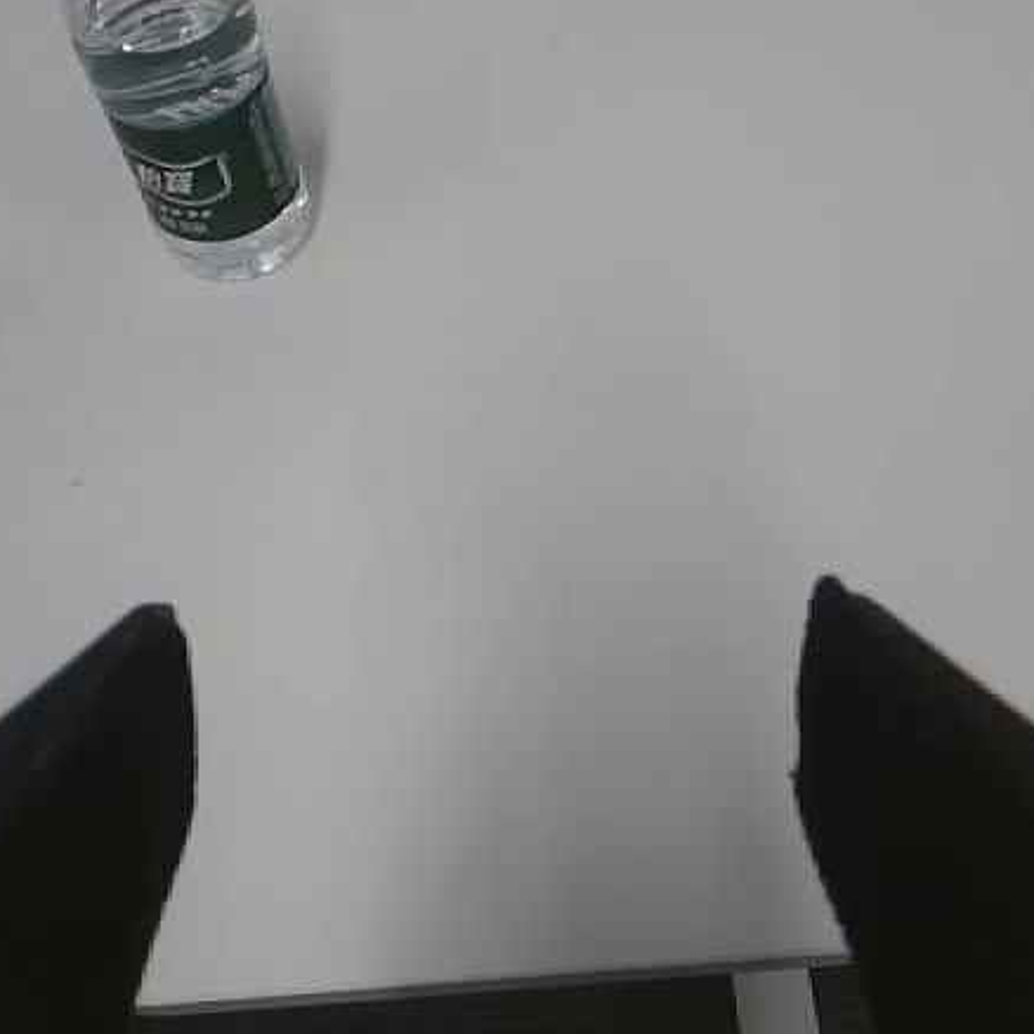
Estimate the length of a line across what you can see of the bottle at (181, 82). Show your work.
Real size ≈ 5.6 cm
Edges: (102, 106), (267, 57)
Apparent size = √((267 − 102)² + (106 − 57)²) = 172 px
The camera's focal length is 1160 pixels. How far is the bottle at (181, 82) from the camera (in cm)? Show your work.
Depth = focal length × real size / apparent size = 1160 × 5.6 / 172 = 37.8 cm
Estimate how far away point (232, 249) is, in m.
0.426
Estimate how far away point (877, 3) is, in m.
0.521
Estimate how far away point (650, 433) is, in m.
0.392
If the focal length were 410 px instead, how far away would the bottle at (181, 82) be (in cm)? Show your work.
Depth = focal length × real size / apparent size = 410 × 5.6 / 172 = 13.3 cm
